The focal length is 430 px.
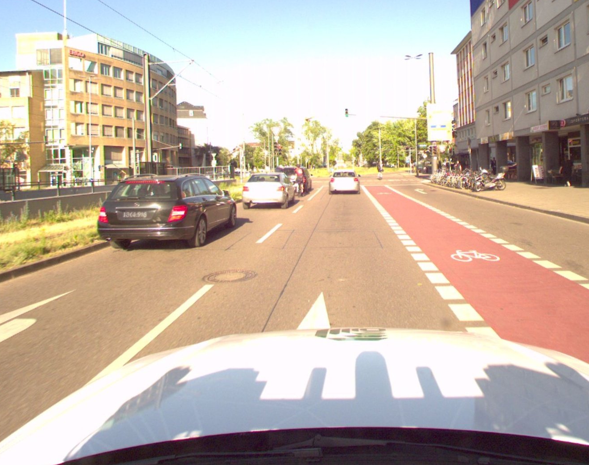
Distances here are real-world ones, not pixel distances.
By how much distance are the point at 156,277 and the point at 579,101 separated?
21382mm

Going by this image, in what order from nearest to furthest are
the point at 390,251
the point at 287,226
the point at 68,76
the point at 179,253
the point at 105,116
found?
the point at 390,251 → the point at 179,253 → the point at 287,226 → the point at 68,76 → the point at 105,116

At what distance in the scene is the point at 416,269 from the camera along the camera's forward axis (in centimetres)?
651

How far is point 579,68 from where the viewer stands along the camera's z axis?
18.7 metres

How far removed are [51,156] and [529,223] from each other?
85.8 metres

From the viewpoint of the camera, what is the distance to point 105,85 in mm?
76501

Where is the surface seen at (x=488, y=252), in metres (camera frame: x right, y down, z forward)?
(3.43, 0.35, 7.36)

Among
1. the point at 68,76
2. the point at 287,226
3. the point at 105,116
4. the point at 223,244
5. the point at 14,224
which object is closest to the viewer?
the point at 223,244

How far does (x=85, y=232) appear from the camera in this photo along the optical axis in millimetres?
10164

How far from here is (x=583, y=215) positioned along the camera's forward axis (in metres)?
10.9

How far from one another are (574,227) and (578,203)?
15.9 feet

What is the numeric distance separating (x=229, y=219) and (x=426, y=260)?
19.4ft

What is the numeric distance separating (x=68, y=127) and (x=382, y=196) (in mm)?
65136

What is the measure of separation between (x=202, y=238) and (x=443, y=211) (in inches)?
335

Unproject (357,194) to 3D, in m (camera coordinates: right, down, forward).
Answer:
(3.64, -2.12, 23.94)

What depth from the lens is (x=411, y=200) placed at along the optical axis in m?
18.9

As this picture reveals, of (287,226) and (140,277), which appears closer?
(140,277)

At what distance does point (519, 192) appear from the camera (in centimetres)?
1941

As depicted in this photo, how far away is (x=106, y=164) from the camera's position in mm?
78649

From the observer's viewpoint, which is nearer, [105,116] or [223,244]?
[223,244]

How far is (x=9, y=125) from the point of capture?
72.6 meters

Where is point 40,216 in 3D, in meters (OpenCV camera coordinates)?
(-7.25, -0.56, 13.60)

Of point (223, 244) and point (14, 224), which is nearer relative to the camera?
point (223, 244)
